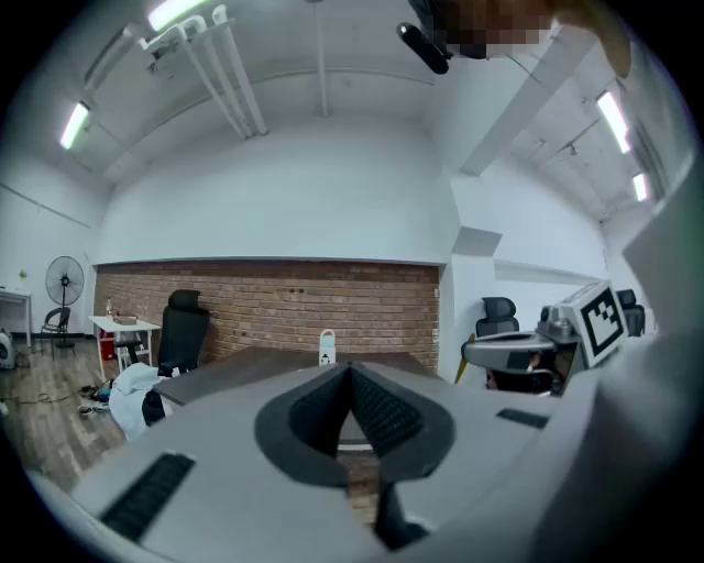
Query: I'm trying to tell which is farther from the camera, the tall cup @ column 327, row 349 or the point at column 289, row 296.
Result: the point at column 289, row 296
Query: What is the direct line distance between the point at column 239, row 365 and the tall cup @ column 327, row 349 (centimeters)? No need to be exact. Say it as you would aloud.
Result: forty-nine centimetres
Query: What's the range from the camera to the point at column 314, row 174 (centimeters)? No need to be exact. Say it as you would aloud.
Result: one hundred twenty-one centimetres
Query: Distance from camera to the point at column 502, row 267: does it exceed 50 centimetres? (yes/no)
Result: yes
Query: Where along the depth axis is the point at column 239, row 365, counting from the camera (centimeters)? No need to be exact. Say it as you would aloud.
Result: seventy-two centimetres
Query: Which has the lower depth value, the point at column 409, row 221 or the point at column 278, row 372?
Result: the point at column 278, row 372
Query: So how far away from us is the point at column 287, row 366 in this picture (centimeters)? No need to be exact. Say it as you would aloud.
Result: eighty-two centimetres
